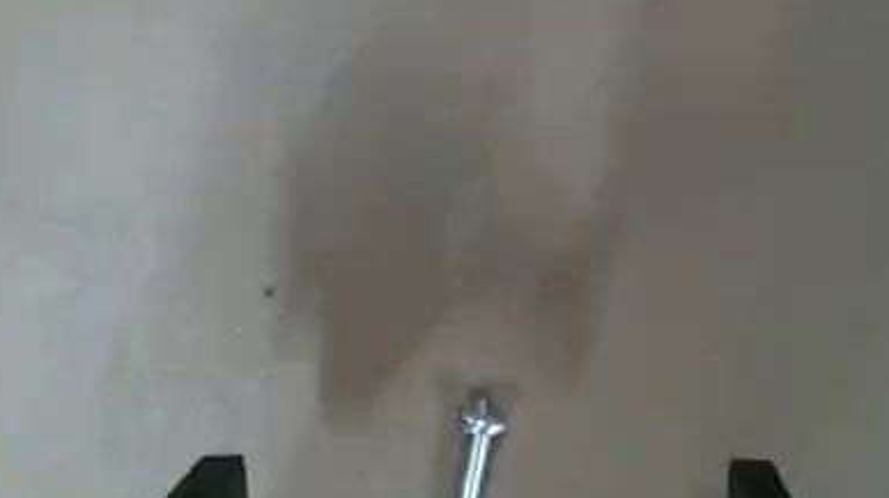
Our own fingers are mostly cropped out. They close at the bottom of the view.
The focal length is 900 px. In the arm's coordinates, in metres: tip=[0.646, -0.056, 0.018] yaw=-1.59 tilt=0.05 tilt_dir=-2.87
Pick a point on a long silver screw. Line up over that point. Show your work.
Long silver screw: at (481, 423)
Where the gripper would land: (496, 439)
Error right in the picture ≈ -0.003 m
Error up in the picture ≈ 0.003 m
Picture right, in the arm's axes = (cos(yaw), sin(yaw)) = (cos(-1.59), sin(-1.59)) = (-0.019, -1.000)
Picture up, in the arm's axes = (-sin(yaw), cos(yaw)) = (1.000, -0.019)
Move = error right * picture right + error up * picture up = -0.003 * (-0.019, -1.000) + 0.003 * (1.000, -0.019) = (0.003, 0.003) m
Goal = tip + move = (0.646, -0.056) + (0.003, 0.003) = (0.649, -0.053) m
Distance to move = sqrt(0.003^2 + 0.003^2) = 0.004 m
Lined up already (within 0.02 m)? 0.004 < 0.02, so yes
